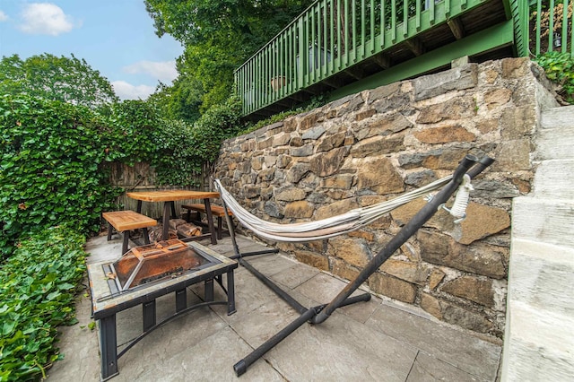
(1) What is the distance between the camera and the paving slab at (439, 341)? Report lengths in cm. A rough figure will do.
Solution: 143cm
